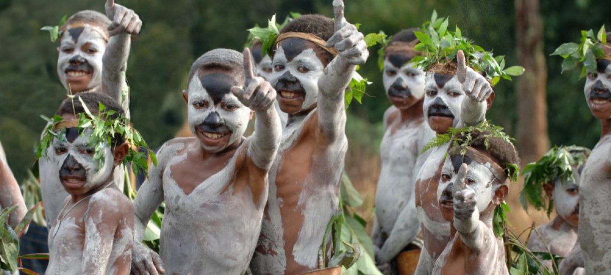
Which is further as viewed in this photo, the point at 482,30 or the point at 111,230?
the point at 482,30

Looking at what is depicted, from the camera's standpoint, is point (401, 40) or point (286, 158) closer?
point (286, 158)

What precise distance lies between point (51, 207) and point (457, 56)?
287 centimetres

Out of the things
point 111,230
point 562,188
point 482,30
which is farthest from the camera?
point 482,30

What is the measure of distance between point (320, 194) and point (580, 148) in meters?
3.43

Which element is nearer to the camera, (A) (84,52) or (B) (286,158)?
(B) (286,158)

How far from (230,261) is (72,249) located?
3.03ft

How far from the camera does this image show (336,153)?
1173 centimetres

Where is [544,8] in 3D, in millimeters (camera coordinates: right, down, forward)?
(3058, -1659, 28891)

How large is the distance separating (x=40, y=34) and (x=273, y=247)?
1465cm

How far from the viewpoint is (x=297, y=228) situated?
11.7 metres

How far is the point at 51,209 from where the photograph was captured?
43.4 feet

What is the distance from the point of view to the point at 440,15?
2903 centimetres

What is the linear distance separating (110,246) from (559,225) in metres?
4.72

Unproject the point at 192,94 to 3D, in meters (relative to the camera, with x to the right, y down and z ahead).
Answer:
(-0.57, -0.22, 11.47)

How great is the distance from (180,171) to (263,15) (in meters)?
20.3

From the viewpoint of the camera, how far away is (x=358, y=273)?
13.7 meters

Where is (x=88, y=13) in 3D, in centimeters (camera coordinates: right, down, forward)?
(-145, -83, 1504)

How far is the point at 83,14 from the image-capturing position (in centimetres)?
1505

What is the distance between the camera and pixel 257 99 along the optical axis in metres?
10.1

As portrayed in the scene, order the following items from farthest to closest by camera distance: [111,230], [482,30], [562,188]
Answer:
[482,30], [562,188], [111,230]

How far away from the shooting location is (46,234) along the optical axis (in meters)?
16.2

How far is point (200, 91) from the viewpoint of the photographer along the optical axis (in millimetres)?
11391
